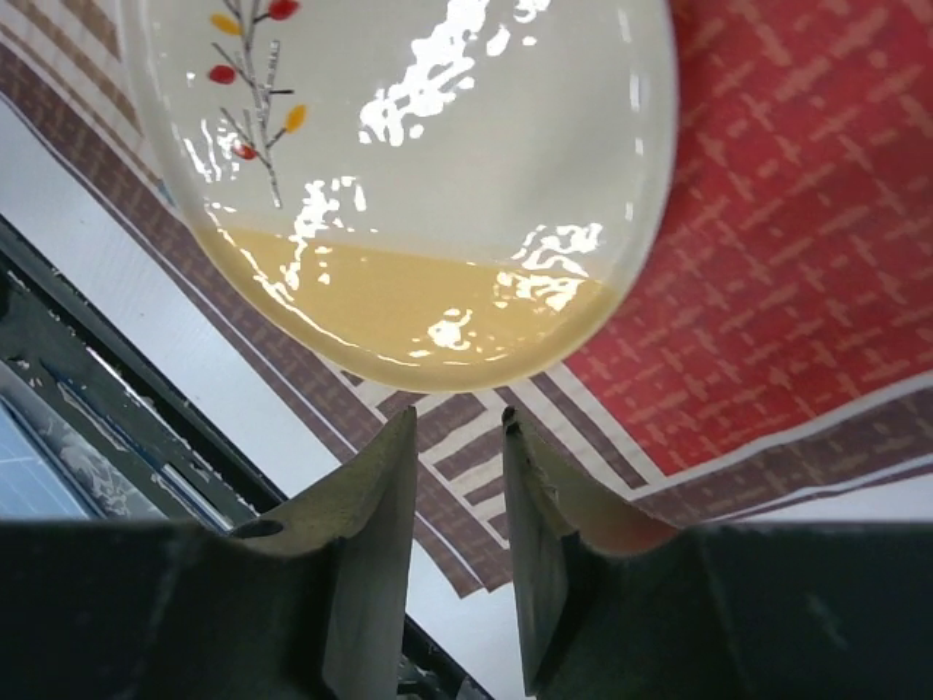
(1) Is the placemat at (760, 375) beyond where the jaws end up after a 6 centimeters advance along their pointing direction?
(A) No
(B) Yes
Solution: A
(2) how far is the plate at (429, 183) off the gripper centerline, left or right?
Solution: Left by 1.0 centimeters.
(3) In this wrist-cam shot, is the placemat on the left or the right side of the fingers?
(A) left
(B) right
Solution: B
